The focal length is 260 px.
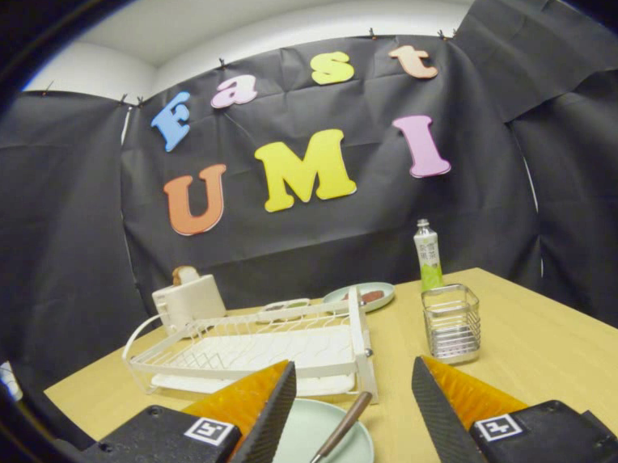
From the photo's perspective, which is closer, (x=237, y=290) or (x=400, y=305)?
(x=400, y=305)

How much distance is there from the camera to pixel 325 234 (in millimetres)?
915

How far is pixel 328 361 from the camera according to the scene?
341mm

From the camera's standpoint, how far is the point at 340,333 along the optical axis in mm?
451

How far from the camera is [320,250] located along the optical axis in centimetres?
91.2

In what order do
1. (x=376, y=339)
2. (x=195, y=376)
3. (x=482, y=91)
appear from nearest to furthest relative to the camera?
(x=195, y=376) → (x=376, y=339) → (x=482, y=91)

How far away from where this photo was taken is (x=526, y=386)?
14.7 centimetres

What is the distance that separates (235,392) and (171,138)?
1.305 metres

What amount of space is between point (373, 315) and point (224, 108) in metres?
1.139

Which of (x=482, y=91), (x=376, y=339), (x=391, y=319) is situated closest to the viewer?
(x=376, y=339)

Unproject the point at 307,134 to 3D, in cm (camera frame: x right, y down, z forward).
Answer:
(-1.9, -43.4, 95.3)

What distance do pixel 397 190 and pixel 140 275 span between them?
118.8 centimetres

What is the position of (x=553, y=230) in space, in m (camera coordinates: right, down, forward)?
(0.818, -0.037, 0.593)

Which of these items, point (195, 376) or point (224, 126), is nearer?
point (195, 376)

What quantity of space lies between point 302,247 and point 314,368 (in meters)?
0.694

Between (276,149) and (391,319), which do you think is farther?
(276,149)

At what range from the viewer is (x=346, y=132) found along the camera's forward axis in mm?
924

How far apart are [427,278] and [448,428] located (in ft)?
1.877

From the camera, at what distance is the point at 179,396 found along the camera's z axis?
287 millimetres

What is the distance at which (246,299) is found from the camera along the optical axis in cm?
96.5

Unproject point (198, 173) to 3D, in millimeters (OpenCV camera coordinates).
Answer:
(-481, -294, 1026)

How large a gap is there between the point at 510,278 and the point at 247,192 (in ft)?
3.432

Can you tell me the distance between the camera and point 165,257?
1.025 m
